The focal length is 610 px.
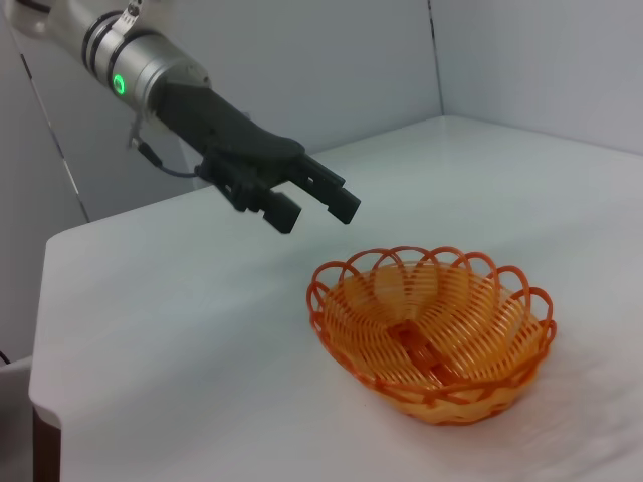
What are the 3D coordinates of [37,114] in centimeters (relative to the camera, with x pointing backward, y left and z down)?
(-103.1, 48.7, -21.4)

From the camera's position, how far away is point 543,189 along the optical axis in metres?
0.593

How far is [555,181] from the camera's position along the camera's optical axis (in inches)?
23.86

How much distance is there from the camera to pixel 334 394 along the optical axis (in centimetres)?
36.8

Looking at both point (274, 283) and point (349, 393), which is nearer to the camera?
point (349, 393)

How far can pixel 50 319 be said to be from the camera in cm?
55.2

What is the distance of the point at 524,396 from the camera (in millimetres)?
332

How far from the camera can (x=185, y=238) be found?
679mm

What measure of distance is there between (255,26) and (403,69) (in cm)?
22.9

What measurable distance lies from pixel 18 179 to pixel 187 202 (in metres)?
0.435

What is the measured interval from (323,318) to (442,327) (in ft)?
0.255

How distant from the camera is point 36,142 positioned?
1.049 metres

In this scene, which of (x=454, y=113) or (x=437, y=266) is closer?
(x=437, y=266)

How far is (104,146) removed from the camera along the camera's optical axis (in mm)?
1065

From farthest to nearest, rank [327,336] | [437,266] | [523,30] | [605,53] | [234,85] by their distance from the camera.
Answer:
[234,85]
[523,30]
[605,53]
[437,266]
[327,336]

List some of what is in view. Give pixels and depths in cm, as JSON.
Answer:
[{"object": "basket", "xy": [432, 336], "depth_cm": 38.8}, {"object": "tabletop", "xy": [181, 351], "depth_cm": 45.2}]

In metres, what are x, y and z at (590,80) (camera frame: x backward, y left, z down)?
(-0.648, -0.276, -0.171)

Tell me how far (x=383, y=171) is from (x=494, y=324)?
1.349ft
